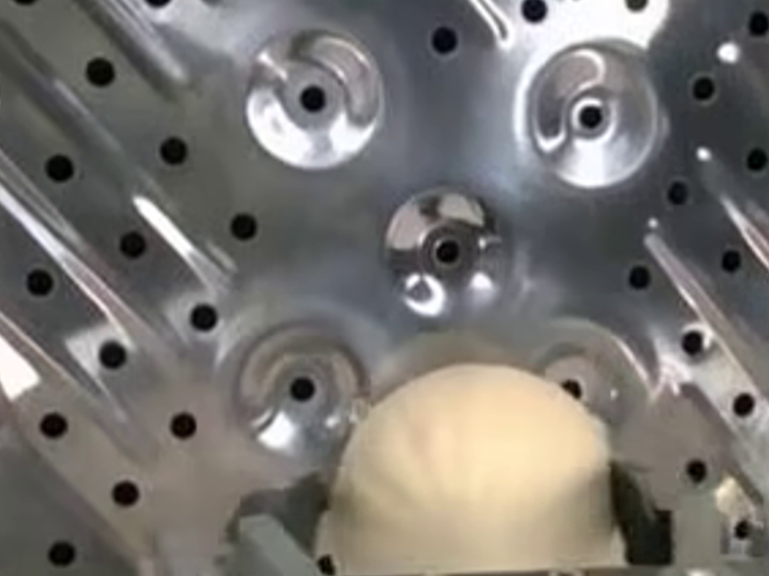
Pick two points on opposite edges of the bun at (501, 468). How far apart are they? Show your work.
Real size ≈ 7.0 cm
Edge pixels: (336, 476), (608, 463)
Size in pixels = sqrt((608 - 336)^2 + (476 - 463)^2) = 272 px
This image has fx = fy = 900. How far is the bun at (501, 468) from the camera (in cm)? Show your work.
Distance = focal length * real size / size in pixels = 900 * 7.0 / 272 = 23.2 cm
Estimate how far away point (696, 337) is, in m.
0.25
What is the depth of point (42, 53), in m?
0.21
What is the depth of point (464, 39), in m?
0.23
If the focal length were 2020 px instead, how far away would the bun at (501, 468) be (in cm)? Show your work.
Distance = focal length * real size / size in pixels = 2020 * 7.0 / 272 = 52.0 cm
